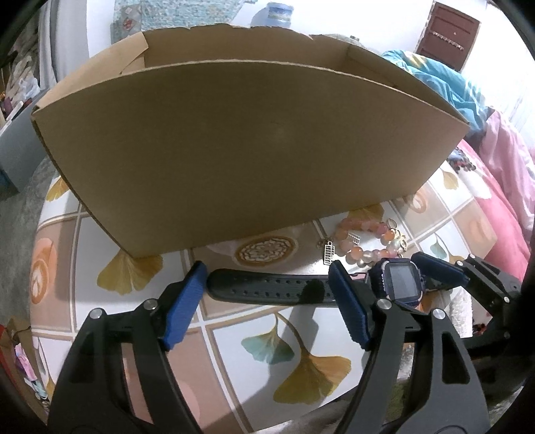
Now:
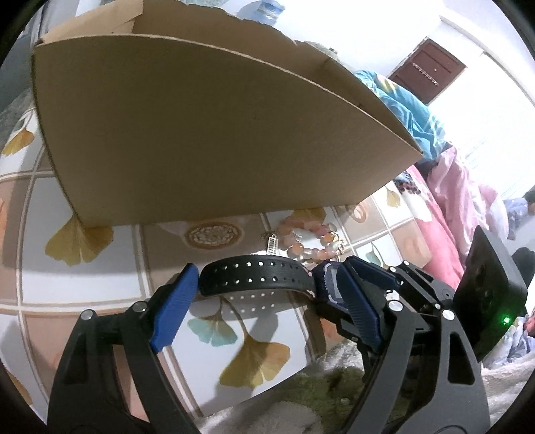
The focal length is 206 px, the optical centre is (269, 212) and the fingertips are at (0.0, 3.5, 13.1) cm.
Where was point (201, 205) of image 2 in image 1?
[245, 222]
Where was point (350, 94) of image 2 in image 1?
[384, 78]
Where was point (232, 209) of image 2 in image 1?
[282, 221]
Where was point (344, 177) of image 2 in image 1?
[393, 167]
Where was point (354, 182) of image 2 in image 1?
[408, 170]
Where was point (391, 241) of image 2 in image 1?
[455, 228]
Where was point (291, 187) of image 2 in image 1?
[340, 187]
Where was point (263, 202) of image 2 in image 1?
[314, 208]
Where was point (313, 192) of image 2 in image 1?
[366, 188]
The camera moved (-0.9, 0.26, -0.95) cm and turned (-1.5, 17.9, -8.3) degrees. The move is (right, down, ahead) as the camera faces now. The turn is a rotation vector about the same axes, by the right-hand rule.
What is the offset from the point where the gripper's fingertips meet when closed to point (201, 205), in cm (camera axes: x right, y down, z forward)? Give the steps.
In image 1: (245, 222)
Lens distortion: too large to triangulate
Estimated depth ≈ 12.2 cm
Right of the camera ≈ -4.2 cm
Down from the camera ≈ -0.5 cm
Offset = (right, down, depth) - fingertips = (-4.2, -0.5, 12.2) - (0.0, 3.5, 13.1) = (-4.2, -4.0, -0.9) cm
Is that point where the fingertips would close? no
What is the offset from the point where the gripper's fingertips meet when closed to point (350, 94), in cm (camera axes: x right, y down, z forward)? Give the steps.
In image 1: (384, 78)
Lens distortion: too large to triangulate
Estimated depth ≈ 24.4 cm
Right of the camera ≈ 11.8 cm
Down from the camera ≈ -17.0 cm
Offset = (right, down, depth) - fingertips = (11.8, -17.0, 24.4) - (0.0, 3.5, 13.1) = (11.8, -20.5, 11.3) cm
Is that point where the fingertips would close? no
